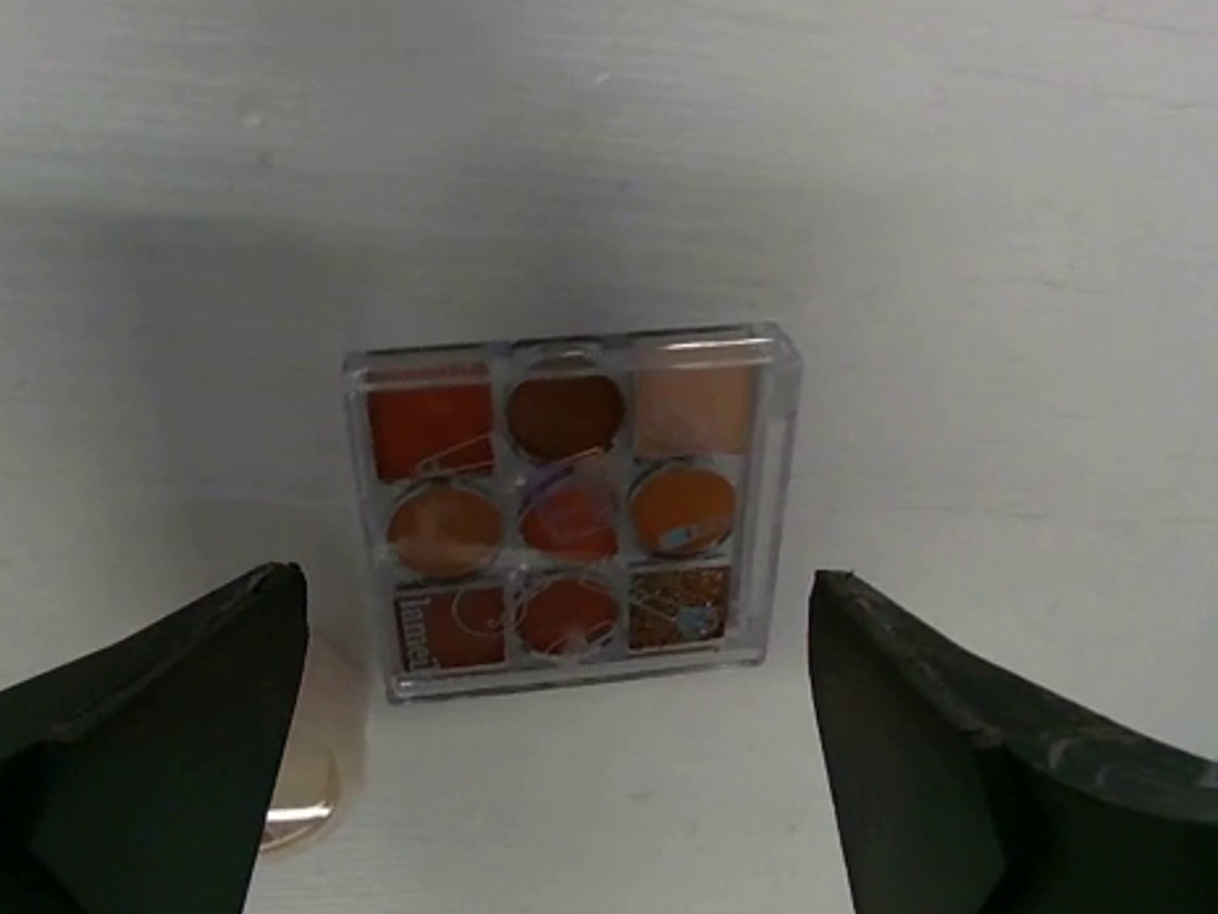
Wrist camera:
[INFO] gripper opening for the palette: 7.3 centimetres
